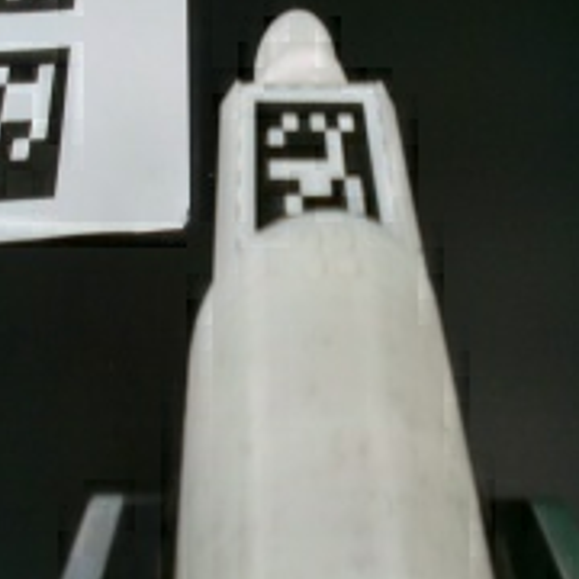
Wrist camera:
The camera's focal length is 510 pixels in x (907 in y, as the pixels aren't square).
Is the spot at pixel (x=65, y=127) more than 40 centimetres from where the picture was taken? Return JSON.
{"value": false}
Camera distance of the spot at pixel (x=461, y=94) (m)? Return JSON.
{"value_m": 0.225}
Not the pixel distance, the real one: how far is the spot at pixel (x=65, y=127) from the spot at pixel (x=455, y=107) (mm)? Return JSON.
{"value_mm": 162}
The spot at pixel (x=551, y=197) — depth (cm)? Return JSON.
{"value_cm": 20.9}
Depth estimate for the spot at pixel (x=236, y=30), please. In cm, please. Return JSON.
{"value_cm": 22.6}
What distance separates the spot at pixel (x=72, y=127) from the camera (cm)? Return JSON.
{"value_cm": 20.0}
